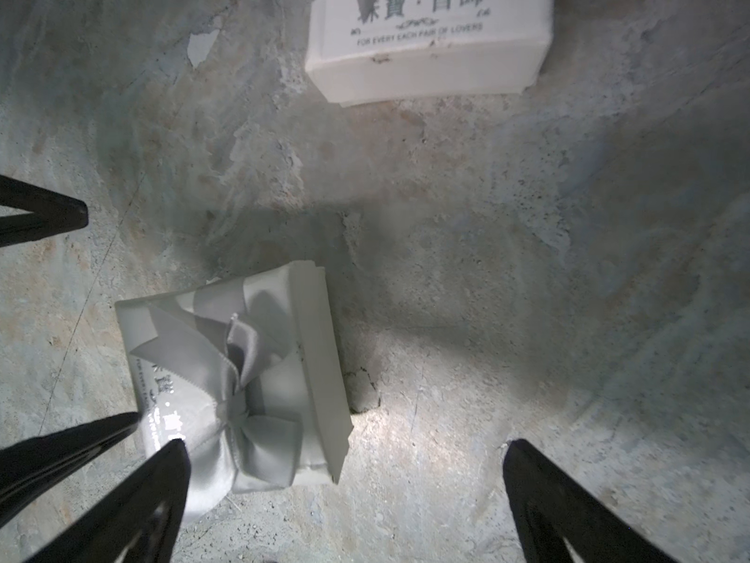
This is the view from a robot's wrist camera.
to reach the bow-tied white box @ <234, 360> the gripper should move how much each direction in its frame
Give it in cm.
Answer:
3.7 cm to the left, 1.7 cm up and 2.1 cm forward in the hand's frame.
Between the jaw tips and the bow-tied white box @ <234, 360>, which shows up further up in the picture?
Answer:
In the picture, the bow-tied white box @ <234, 360> appears further up.
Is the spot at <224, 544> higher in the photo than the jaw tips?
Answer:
No.
